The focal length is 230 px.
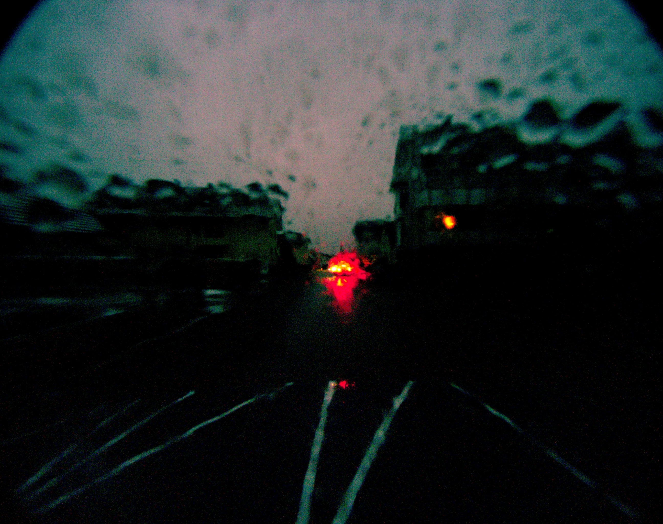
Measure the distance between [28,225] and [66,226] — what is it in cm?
276

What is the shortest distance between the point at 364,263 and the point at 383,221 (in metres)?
13.3

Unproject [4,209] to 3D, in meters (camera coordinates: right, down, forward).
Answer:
(-19.31, -3.21, 13.69)

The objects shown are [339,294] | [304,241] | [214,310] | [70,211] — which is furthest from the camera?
[304,241]

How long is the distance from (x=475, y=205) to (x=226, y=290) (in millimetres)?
16984

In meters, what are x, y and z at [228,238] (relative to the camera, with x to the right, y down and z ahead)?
(-10.61, -2.69, 23.64)

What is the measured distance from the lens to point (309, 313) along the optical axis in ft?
25.8

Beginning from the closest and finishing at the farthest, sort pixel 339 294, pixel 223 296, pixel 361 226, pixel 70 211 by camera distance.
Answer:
pixel 223 296 < pixel 339 294 < pixel 70 211 < pixel 361 226

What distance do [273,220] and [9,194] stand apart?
18.9m

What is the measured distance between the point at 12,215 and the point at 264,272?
15.3 meters

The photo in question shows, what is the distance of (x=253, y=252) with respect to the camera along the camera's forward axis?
24.4 meters

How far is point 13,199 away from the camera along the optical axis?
14908 mm

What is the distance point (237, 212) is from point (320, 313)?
2005cm

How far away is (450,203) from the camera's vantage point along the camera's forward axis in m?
16.5

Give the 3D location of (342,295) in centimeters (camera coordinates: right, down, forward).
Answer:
(49, 159, 1212)

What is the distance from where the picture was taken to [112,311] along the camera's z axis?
16.7 feet

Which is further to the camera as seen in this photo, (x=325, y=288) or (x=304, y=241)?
(x=304, y=241)

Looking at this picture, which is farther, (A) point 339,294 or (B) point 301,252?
(B) point 301,252

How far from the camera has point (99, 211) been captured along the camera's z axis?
72.1 ft

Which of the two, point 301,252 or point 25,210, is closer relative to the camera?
point 25,210

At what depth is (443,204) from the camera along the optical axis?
648 inches

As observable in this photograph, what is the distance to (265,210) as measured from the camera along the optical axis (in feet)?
81.5

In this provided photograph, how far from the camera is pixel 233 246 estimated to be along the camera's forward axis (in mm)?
24075
